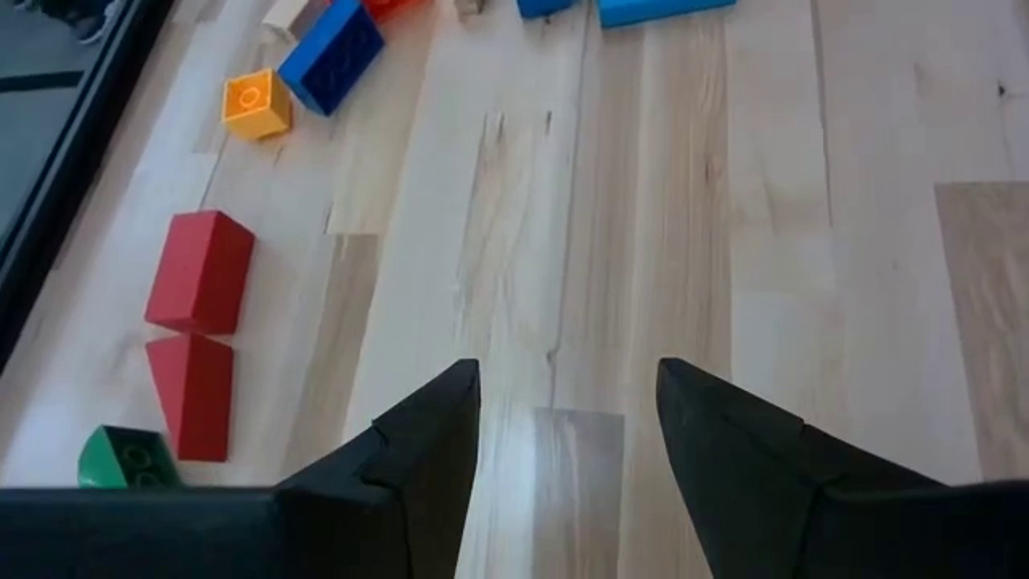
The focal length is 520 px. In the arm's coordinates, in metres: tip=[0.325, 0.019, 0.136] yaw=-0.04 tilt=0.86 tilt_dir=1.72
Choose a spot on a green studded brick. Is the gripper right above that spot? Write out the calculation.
Green studded brick: at (129, 459)
Where the gripper would land: (609, 477)
Offset right in the picture ≈ -0.216 m
Offset up in the picture ≈ 0.009 m
Picture right, in the arm's axes = (cos(yaw), sin(yaw)) = (cos(-0.04), sin(-0.04)) = (0.999, -0.040)
Picture up, in the arm's axes = (-sin(yaw), cos(yaw)) = (0.040, 0.999)
Move = offset right × picture right + offset up × picture up = -0.216 × (0.999, -0.040) + 0.009 × (0.040, 0.999) = (-0.215, 0.018) m
New position = tip + move = (0.325, 0.019) + (-0.215, 0.018) = (0.110, 0.037) m
Length of the move = √((-0.215)² + 0.018²) = 0.216 m
Lined up (within 0.02 m)? 0.216 ≥ 0.02, so no
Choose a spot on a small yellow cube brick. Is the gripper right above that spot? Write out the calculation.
Small yellow cube brick: at (258, 102)
Where the gripper would land: (609, 477)
Offset right in the picture ≈ -0.190 m
Offset up in the picture ≈ 0.215 m
Picture right, in the arm's axes = (cos(yaw), sin(yaw)) = (cos(-0.04), sin(-0.04)) = (0.999, -0.040)
Picture up, in the arm's axes = (-sin(yaw), cos(yaw)) = (0.040, 0.999)
Move = offset right × picture right + offset up × picture up = -0.190 × (0.999, -0.040) + 0.215 × (0.040, 0.999) = (-0.181, 0.222) m
New position = tip + move = (0.325, 0.019) + (-0.181, 0.222) = (0.144, 0.241) m
Length of the move = √((-0.181)² + 0.222²) = 0.286 m
Lined up (within 0.02 m)? 0.286 ≥ 0.02, so no
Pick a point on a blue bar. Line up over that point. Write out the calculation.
Blue bar: at (333, 53)
Where the gripper would land: (609, 477)
Offset right in the picture ≈ -0.140 m
Offset up in the picture ≈ 0.237 m
Picture right, in the arm's axes = (cos(yaw), sin(yaw)) = (cos(-0.04), sin(-0.04)) = (0.999, -0.040)
Picture up, in the arm's axes = (-sin(yaw), cos(yaw)) = (0.040, 0.999)
Move = offset right × picture right + offset up × picture up = -0.140 × (0.999, -0.040) + 0.237 × (0.040, 0.999) = (-0.130, 0.242) m
New position = tip + move = (0.325, 0.019) + (-0.130, 0.242) = (0.195, 0.261) m
Length of the move = √((-0.130)² + 0.242²) = 0.275 m
Already lined up (within 0.02 m)? 0.275 ≥ 0.02, so no
